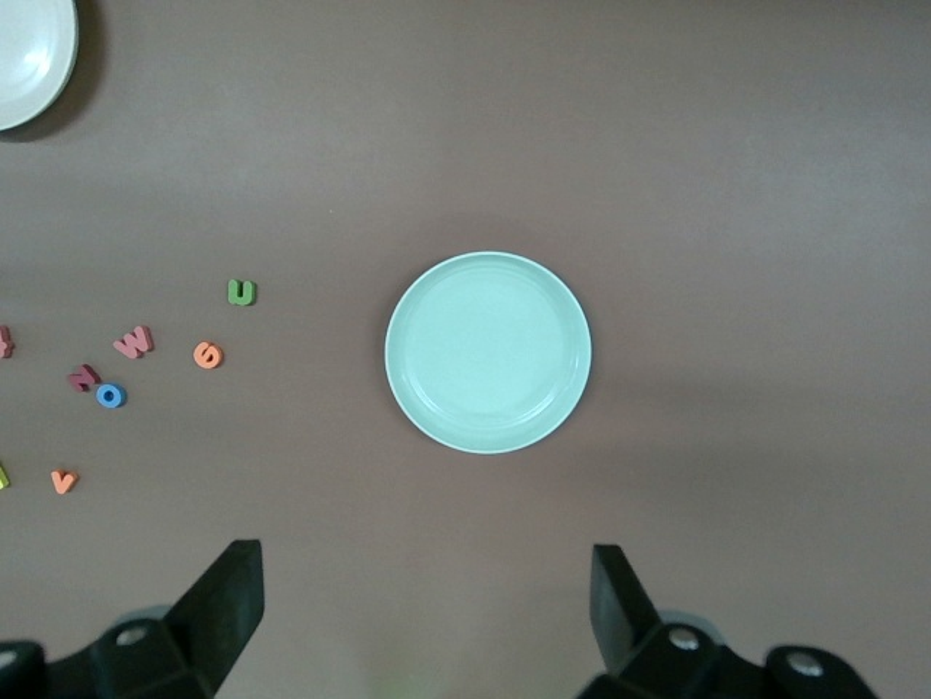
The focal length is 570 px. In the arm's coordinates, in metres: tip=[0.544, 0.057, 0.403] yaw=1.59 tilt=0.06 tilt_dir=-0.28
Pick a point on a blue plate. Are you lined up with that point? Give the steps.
Blue plate: pixel (489, 341)
Going straight down, the gripper lands at: (461, 340)
Offset right in the image ≈ 0.028 m
Offset up in the image ≈ -0.002 m
Image right, in the arm's axes = (cos(yaw), sin(yaw)) = (cos(1.59), sin(1.59)) = (-0.019, 1.000)
Image up, in the arm's axes = (-sin(yaw), cos(yaw)) = (-1.000, -0.019)
Move = offset right × image right + offset up × image up = 0.028 × (-0.019, 1.000) + (-0.002) × (-1.000, -0.019) = (0.001, 0.028) m
New position = tip + move = (0.544, 0.057) + (0.001, 0.028) = (0.545, 0.085) m
Distance to move = √(0.001² + 0.028²) = 0.028 m
Lined up (within 0.02 m)? 0.028 ≥ 0.02, so no
